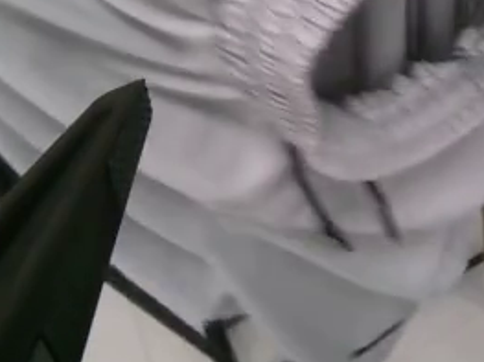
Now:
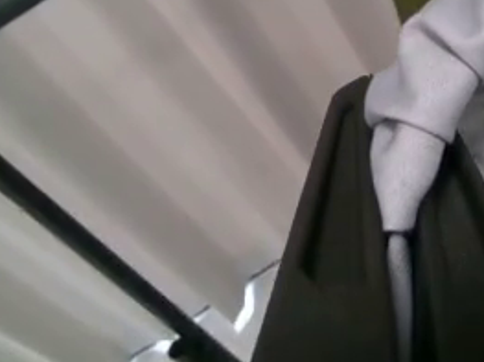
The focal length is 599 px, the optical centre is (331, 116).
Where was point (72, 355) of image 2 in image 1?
out of view
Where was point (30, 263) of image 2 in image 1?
out of view
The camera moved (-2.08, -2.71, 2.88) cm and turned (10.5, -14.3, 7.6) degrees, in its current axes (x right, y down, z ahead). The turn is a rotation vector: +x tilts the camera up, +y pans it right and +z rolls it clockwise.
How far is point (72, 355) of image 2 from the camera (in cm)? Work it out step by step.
Match in image 1: out of view, so can't triangulate
Depth by eye ≈ 152.9 cm
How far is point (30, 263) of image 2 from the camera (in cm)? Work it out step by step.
Match in image 1: out of view, so can't triangulate
Depth by eye ≈ 139.3 cm
